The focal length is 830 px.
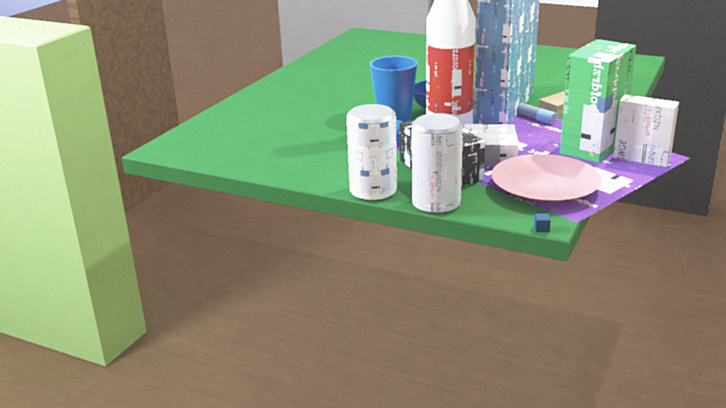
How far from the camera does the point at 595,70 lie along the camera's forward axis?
3.891 ft

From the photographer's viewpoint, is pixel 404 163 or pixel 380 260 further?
pixel 380 260

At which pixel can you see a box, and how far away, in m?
[595,98], 1.202 m

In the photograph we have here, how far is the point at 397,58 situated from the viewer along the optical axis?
141.8cm

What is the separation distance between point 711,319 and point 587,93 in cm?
140.2

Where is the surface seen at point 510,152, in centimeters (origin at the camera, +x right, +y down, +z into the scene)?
(22.0, -7.6, 122.7)

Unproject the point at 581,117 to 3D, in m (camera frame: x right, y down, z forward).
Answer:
(0.325, -0.128, 1.228)

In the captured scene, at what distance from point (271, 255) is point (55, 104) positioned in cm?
100.8

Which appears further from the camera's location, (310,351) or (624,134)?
(310,351)

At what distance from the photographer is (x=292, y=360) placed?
2238mm

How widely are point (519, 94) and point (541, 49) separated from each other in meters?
0.386

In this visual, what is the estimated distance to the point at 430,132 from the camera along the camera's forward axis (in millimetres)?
1056

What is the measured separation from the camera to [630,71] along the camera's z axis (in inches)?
49.10

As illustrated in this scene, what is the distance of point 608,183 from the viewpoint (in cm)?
117.7

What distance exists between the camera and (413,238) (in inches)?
110.81

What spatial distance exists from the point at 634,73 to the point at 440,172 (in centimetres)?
71.0

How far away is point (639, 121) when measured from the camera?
47.60 inches

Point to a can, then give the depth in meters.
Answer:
(437, 163), 1.073 meters

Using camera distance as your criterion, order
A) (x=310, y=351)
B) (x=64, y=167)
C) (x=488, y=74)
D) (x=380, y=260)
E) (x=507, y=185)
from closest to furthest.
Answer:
1. (x=507, y=185)
2. (x=488, y=74)
3. (x=64, y=167)
4. (x=310, y=351)
5. (x=380, y=260)
